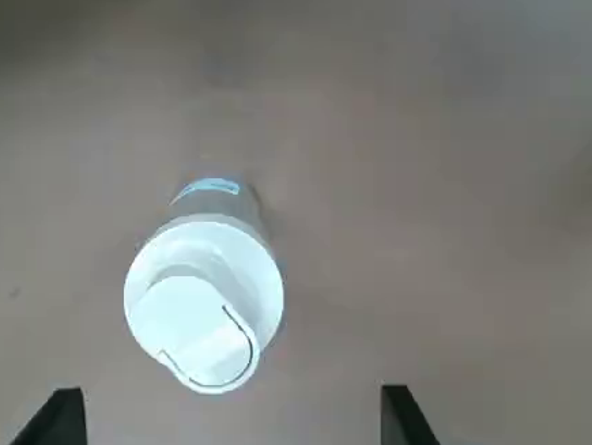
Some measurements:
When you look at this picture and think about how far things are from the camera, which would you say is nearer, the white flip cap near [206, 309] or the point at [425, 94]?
white flip cap near [206, 309]
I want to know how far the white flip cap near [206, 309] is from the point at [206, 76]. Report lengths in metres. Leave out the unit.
0.273
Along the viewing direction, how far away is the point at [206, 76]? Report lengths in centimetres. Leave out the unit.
39.6
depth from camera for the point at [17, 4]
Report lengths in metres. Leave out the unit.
0.370
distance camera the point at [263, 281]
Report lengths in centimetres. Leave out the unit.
19.9
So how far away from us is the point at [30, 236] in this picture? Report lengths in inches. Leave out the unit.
15.8
